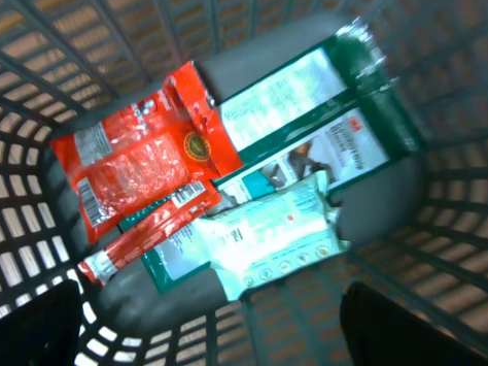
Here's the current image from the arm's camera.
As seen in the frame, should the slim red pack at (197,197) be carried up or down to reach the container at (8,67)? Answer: Up.
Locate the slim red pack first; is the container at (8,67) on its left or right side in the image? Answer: Left.
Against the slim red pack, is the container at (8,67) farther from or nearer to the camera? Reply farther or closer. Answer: Closer.
